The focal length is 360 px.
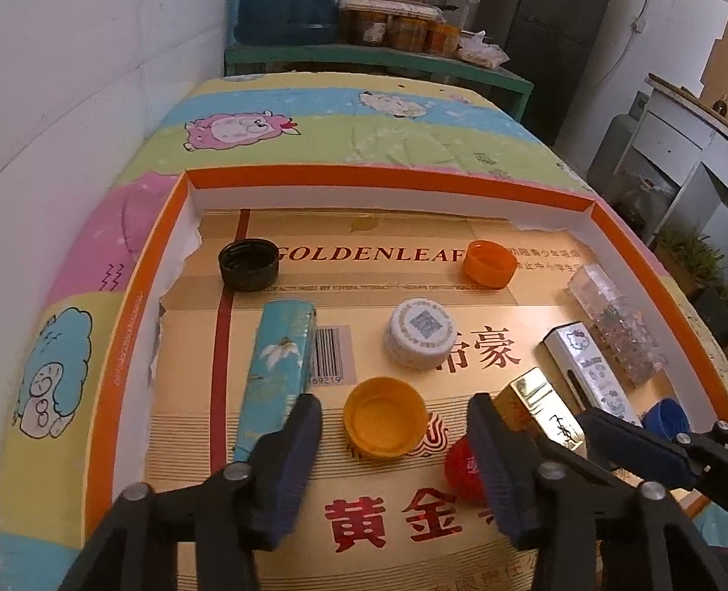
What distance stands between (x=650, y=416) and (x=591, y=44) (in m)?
2.266

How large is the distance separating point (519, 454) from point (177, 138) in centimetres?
37.3

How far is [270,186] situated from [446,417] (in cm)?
16.1

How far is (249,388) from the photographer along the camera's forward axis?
0.123m

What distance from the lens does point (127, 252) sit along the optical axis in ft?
0.597

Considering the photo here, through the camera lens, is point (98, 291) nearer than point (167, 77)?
Yes

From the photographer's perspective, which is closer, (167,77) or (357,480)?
(357,480)

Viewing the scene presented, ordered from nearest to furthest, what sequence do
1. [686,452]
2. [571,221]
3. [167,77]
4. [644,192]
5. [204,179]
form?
1. [686,452]
2. [204,179]
3. [571,221]
4. [167,77]
5. [644,192]

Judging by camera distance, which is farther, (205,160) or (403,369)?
(205,160)

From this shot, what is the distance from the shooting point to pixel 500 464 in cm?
7.7

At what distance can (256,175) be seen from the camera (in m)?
0.199

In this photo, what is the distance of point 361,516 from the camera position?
107mm

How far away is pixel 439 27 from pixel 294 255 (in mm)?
916

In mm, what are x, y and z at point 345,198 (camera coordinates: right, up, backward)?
(-12, 60, -217)

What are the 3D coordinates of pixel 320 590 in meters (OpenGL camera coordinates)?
(-0.017, -0.096, -0.087)

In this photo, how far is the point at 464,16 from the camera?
1.438 m

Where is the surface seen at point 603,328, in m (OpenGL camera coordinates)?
(0.140, -0.019, -0.176)

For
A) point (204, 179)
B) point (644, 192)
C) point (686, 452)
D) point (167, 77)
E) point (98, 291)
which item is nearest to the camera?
point (686, 452)

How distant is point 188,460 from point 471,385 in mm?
120

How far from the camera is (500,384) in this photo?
5.83 inches

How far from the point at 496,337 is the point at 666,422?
0.384 feet

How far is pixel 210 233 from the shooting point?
197 millimetres

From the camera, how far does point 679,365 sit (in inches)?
6.21
